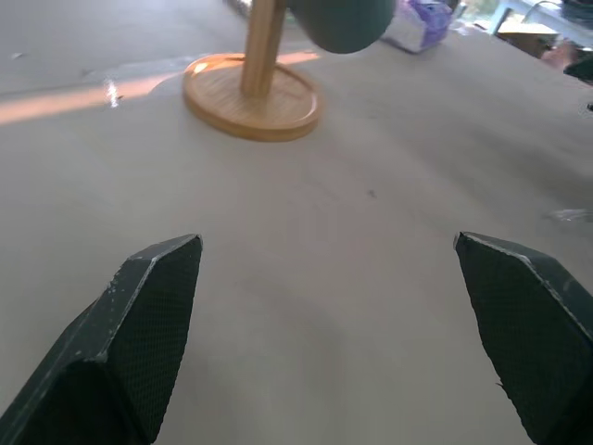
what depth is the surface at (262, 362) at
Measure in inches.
Around 5.7 inches
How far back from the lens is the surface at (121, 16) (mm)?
Around 364 millimeters
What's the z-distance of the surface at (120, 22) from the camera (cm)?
Around 35.2 centimeters
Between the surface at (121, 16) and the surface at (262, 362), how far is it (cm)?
Around 38.0 centimeters
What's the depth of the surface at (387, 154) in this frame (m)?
Around 0.303 meters
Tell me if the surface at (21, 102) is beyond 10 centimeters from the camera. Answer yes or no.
Yes
